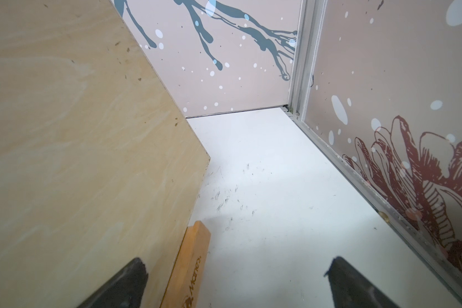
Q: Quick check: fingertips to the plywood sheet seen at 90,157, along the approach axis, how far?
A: 34 mm ahead.
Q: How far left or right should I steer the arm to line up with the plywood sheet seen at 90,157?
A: It comes to 86 mm left.
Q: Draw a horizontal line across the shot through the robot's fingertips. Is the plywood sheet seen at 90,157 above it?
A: Yes.
